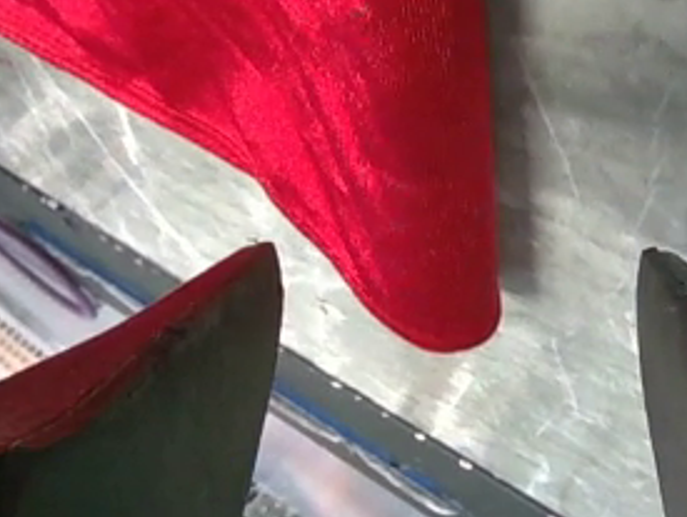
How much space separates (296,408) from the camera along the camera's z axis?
0.465 meters

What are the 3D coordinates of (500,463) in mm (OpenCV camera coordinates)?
(52, 67, 329)

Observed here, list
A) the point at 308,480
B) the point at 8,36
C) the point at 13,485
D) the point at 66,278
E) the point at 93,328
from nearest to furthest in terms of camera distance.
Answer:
1. the point at 13,485
2. the point at 8,36
3. the point at 66,278
4. the point at 308,480
5. the point at 93,328

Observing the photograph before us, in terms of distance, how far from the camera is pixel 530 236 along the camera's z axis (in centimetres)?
18.3

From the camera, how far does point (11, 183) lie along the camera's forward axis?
0.514m

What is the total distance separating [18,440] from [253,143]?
5.60 inches

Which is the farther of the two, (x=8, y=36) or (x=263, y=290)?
(x=8, y=36)

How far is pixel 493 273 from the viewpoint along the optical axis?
0.603 ft

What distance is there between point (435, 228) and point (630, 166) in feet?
0.120

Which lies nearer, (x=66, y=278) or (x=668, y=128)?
(x=668, y=128)

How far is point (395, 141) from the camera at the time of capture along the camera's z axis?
0.149m

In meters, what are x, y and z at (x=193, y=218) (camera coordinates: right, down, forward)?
(-0.049, -0.014, 0.336)

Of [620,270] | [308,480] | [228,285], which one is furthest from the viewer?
[308,480]

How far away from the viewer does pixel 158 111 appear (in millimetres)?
250

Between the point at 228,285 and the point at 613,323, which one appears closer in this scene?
the point at 228,285

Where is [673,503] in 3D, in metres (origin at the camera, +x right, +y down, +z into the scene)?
(0.040, 0.030, 0.120)

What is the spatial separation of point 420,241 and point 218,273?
45 millimetres

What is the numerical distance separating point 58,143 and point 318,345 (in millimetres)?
123

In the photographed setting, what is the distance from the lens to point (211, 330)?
11.9 centimetres

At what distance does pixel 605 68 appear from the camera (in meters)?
0.129

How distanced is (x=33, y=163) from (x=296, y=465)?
284 millimetres

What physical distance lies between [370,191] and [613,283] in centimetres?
4.8

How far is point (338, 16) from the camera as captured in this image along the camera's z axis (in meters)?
0.136
